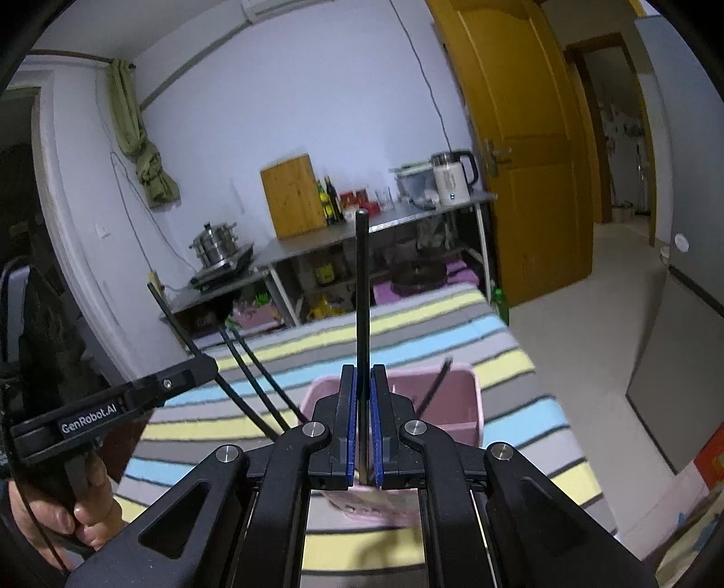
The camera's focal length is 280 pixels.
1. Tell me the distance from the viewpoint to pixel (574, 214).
Around 1253 mm.
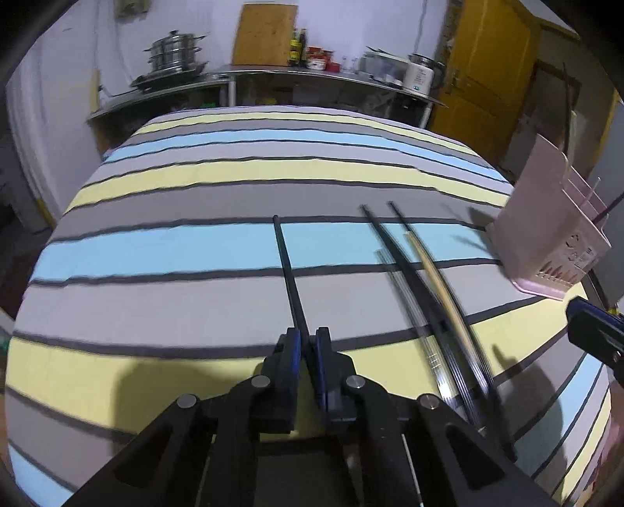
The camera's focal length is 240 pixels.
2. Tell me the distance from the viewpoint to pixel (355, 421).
Around 66 mm.
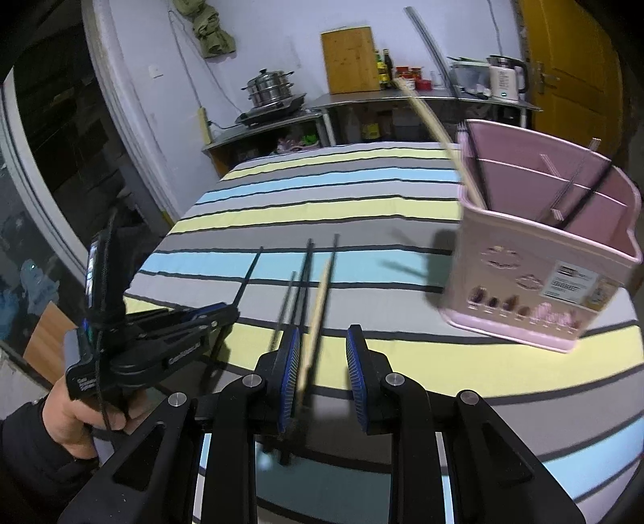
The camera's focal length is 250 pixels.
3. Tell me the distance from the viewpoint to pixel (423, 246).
Around 249 mm.
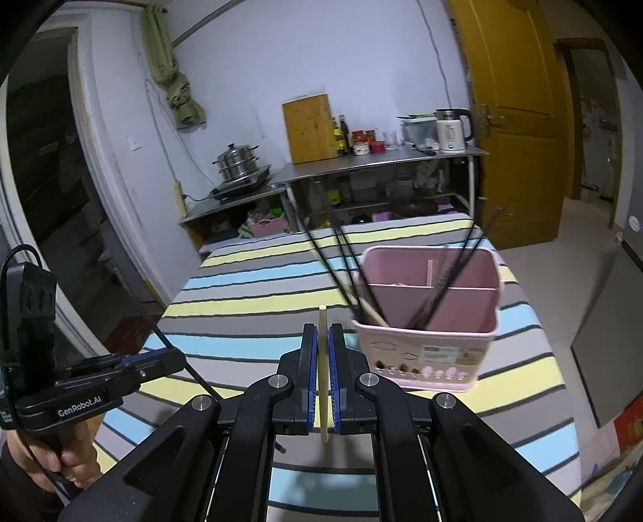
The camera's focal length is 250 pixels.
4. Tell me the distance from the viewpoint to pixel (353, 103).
Around 1314 mm.
